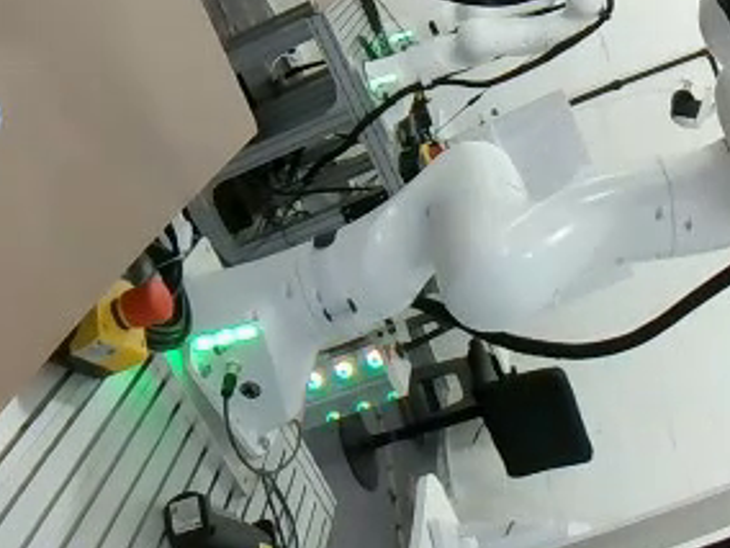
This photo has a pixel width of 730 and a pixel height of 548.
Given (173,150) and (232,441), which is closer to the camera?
(173,150)

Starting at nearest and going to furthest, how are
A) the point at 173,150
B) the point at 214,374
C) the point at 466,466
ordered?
1. the point at 173,150
2. the point at 214,374
3. the point at 466,466

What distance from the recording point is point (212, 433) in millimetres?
1000

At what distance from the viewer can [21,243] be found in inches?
22.48

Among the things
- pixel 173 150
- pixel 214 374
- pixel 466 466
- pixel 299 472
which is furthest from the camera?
pixel 466 466

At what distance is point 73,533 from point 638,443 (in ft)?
12.019

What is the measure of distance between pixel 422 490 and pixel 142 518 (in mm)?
614

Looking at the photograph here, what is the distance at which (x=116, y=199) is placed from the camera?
2.350 ft

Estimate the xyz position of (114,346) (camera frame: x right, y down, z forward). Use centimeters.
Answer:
(-22.4, 6.2, 80.4)

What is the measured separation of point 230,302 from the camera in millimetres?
1035

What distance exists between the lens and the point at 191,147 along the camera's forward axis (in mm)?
907

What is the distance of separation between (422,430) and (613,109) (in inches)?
77.00

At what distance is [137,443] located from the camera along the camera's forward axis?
0.857 m

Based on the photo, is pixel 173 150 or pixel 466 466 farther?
pixel 466 466

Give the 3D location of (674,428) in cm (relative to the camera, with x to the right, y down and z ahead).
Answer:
(140.7, 67.8, 399.7)

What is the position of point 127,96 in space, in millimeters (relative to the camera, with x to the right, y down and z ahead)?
(-210, -160, 798)

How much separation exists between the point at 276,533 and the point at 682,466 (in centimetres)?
309.6

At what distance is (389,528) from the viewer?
3.954 metres

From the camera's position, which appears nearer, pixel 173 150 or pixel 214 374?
pixel 173 150

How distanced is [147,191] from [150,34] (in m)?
0.207

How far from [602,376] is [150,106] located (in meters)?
4.102

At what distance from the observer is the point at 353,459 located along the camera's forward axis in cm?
400.7

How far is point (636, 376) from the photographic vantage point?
4492mm
